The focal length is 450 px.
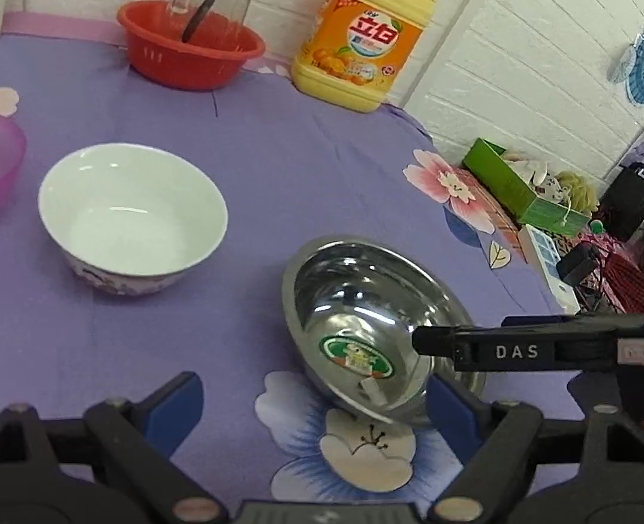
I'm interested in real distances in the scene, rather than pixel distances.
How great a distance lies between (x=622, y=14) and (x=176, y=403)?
1120 millimetres

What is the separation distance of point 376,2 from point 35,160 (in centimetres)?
44.7

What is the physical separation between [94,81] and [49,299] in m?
0.29

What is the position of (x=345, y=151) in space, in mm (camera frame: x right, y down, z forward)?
(27, -127, 506)

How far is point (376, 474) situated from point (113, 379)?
156 millimetres

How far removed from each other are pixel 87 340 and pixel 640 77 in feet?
4.26

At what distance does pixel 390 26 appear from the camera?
536 mm

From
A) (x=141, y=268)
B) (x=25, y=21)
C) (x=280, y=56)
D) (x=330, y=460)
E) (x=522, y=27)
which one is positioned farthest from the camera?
(x=522, y=27)

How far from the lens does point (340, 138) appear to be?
1.718 feet

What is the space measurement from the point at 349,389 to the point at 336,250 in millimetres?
91

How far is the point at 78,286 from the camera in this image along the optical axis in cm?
23.8

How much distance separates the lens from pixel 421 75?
74.3 centimetres

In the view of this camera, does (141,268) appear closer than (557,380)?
Yes

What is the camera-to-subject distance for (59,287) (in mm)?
231

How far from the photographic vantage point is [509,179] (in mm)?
838

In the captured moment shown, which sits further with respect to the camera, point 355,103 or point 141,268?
point 355,103

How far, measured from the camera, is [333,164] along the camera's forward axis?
0.48m

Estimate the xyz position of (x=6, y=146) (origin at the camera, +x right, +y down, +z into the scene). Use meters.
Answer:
(-0.213, -0.079, 0.239)

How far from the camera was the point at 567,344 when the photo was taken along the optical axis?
19.1cm

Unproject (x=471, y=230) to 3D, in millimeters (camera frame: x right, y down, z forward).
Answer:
(168, -36, 486)

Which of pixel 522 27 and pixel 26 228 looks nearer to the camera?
pixel 26 228

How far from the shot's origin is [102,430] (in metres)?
0.08

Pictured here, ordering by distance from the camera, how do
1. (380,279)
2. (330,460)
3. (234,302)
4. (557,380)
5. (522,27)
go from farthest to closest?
(522,27) → (557,380) → (380,279) → (234,302) → (330,460)
